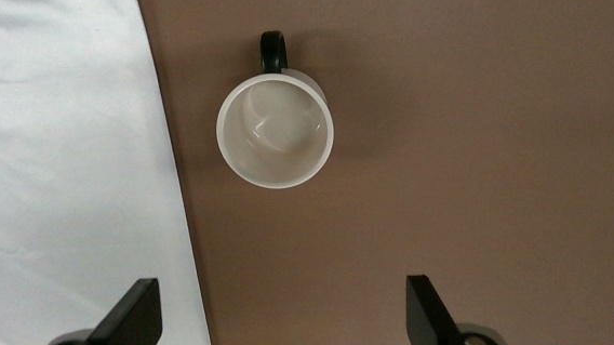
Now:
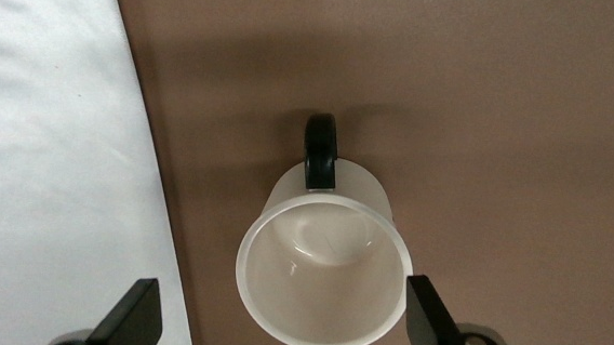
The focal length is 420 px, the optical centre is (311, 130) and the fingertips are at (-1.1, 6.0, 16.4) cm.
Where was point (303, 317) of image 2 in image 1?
[261, 170]
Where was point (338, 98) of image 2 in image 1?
[288, 26]
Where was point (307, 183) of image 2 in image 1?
[262, 70]
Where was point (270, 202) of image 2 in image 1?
[238, 87]
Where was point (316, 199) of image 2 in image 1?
[269, 77]
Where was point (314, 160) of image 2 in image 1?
[267, 59]
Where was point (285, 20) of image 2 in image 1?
out of view
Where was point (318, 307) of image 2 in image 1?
[272, 167]
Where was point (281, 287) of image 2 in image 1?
[246, 154]
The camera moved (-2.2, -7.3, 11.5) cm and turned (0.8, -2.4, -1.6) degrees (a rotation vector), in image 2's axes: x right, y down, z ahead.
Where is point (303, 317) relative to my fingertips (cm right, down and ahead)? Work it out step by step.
Same point in image 1: (261, 170)
Lens distortion: small
Corrected for the turn = (261, 170) rotated by (-0.8, 2.4, 1.6) degrees = (278, 175)
Parallax in y = 175 - 317 = -142 px
Pixels from centre = 175 - 130 = 45 px
Depth = (focal length · move down - pixels from centre · move ahead) / parallax = (420 · (-7.3) - 45 · 11.5) / (-142) = (-3066 - 517.5) / (-142) = -3583.5 / (-142) = 25.2 cm
Right of the camera = (x - centre x) · depth / focal length = (303 - 311) · 25.2 / 420 = -0.5 cm
Down from the camera = (y - centre y) · depth / focal length = (317 - 130) · 25.2 / 420 = 11.2 cm
Offset = (right, down, depth) - fingertips = (-0.5, 11.2, 25.2) - (-1.1, 6.0, 16.4) = (0.6, 5.2, 8.8) cm
Between the fingers? no
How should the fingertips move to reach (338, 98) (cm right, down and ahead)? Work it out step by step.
Same point in image 1: (288, 26)
Lens distortion: small
Corrected for the turn = (288, 26) rotated by (-0.8, 2.4, 1.6) degrees = (308, 32)
Parallax in y = 32 - 98 = -66 px
Pixels from centre = 32 - 130 = -98 px
Depth = (focal length · move down - pixels from centre · move ahead) / parallax = (420 · (-7.3) - (-98) · 11.5) / (-66) = (-3066 - (-1127)) / (-66) = -1939 / (-66) = 29.4 cm
Right of the camera = (x - centre x) · depth / focal length = (338 - 311) · 29.4 / 420 = 1.9 cm
Down from the camera = (y - centre y) · depth / focal length = (98 - 130) · 29.4 / 420 = -2.2 cm
Offset = (right, down, depth) - fingertips = (1.9, -2.2, 29.4) - (-1.1, 6.0, 16.4) = (3.0, -8.2, 13.0) cm
Between the fingers? no
